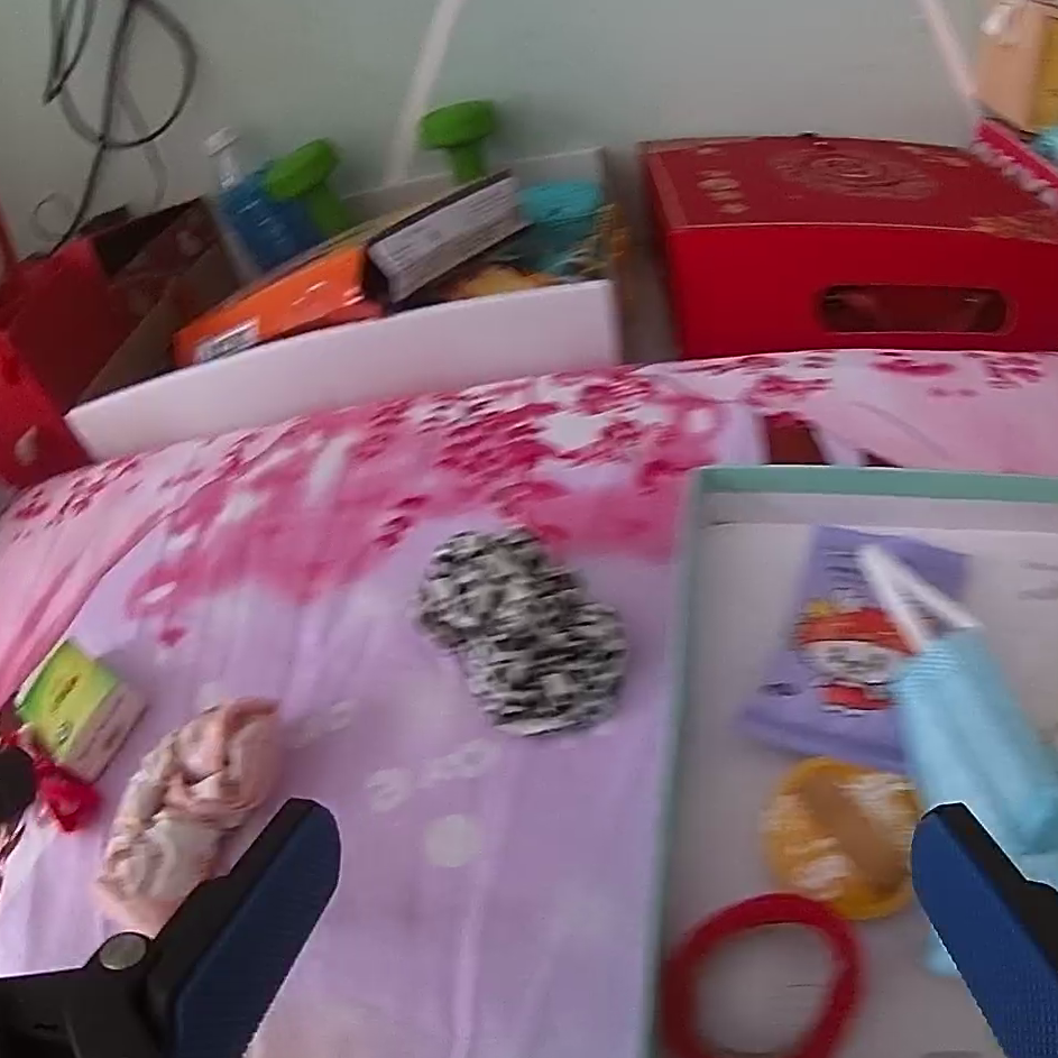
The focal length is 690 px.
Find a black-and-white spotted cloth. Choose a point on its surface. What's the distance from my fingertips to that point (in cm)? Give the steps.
Where the fingertips would meet: pixel (624, 793), depth ~ 12.9 cm
Black-and-white spotted cloth: pixel (541, 650), depth ~ 23.0 cm
Forward = object depth - fingertip depth = 23.0 - 12.9 = 10.1 cm
Right of the fingertips ~ -2.7 cm
Down from the fingertips ~ -2.1 cm
Straight-line distance = sqrt(forward**2 + right**2 + down**2) = sqrt(10.1**2 + (-2.7)**2 + (-2.1)**2) = 10.7 cm
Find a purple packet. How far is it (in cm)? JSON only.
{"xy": [821, 695], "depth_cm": 21.1}
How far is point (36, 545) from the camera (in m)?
0.340
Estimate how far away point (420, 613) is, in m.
0.237
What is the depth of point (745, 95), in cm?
50.8
